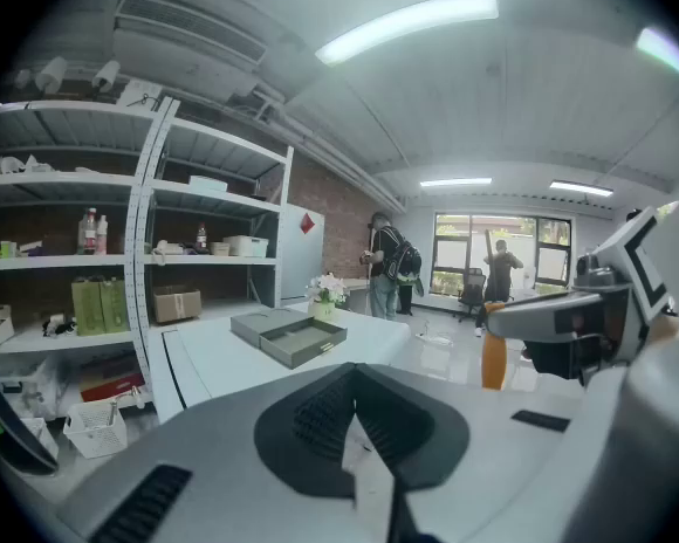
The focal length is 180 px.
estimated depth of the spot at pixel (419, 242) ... 4.44 m
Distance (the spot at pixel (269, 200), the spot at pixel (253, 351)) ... 1.96 m
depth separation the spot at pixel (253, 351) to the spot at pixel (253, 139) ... 1.22 m
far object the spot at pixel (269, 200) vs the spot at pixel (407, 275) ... the spot at pixel (269, 200)
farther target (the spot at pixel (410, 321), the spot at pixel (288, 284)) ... the spot at pixel (410, 321)
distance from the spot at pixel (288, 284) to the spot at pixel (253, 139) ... 1.70 m
